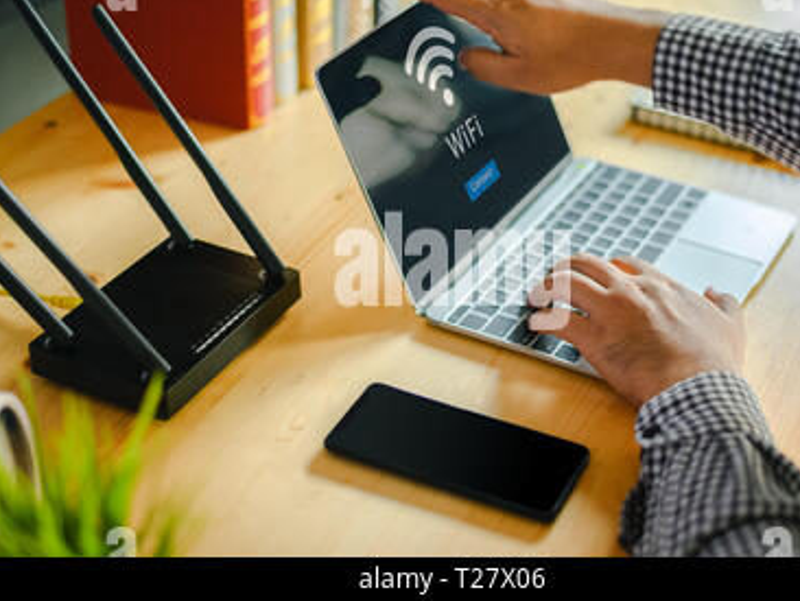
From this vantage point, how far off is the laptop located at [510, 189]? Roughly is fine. I'd say 118 centimeters.
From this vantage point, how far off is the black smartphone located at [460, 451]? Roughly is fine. I'd say 97 centimeters.
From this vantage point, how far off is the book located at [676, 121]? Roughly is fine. I'd say 133 centimeters.
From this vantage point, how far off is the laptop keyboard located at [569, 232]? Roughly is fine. I'd say 118 centimeters.
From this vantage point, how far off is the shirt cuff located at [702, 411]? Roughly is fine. I'd say 95 centimeters.
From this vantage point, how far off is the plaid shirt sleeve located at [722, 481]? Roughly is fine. I'd say 91 centimeters.
